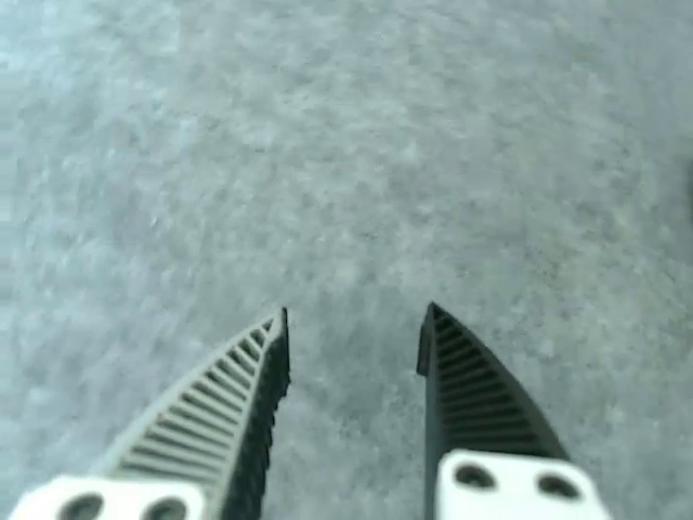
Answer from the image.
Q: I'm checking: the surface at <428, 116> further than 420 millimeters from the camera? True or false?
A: false
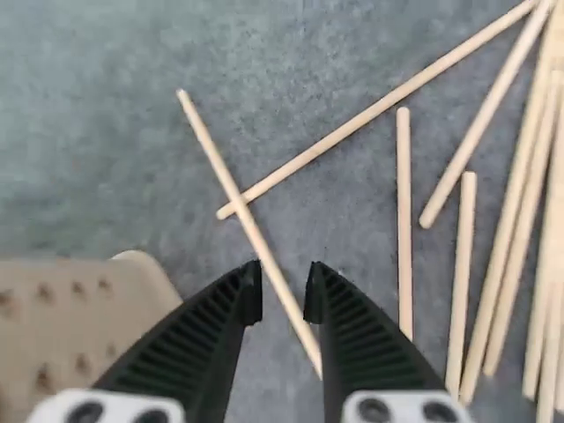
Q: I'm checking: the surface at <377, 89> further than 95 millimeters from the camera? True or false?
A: true
